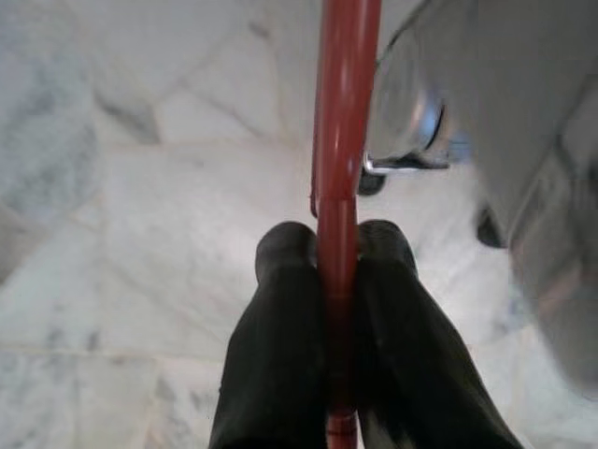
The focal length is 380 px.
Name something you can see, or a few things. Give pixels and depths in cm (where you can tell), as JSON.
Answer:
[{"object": "pale tiled floor", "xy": [150, 215], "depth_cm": 62.6}, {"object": "red hanger", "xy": [345, 112]}]

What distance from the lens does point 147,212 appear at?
62.4 centimetres

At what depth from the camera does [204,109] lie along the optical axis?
0.577 metres

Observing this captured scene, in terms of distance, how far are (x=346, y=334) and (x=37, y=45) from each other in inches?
27.25

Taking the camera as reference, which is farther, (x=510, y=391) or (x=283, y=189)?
(x=510, y=391)

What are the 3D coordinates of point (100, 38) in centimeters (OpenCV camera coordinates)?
(-29.7, -27.7, 55.0)

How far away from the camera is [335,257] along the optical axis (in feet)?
0.234

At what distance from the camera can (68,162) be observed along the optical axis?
0.604 m

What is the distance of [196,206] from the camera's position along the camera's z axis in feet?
2.029

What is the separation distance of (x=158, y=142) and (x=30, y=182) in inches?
9.04

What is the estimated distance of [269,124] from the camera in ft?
1.888

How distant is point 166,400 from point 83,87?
0.568 m

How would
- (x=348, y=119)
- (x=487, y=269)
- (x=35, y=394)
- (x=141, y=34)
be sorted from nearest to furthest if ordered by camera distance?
(x=348, y=119) < (x=141, y=34) < (x=487, y=269) < (x=35, y=394)

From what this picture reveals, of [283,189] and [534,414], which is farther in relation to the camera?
[534,414]

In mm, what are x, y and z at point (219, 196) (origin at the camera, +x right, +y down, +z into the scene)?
(-134, -49, 613)

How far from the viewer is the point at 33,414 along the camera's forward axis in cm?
74.5

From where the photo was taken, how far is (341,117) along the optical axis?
6.6 centimetres

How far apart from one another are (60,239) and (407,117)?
63.4cm
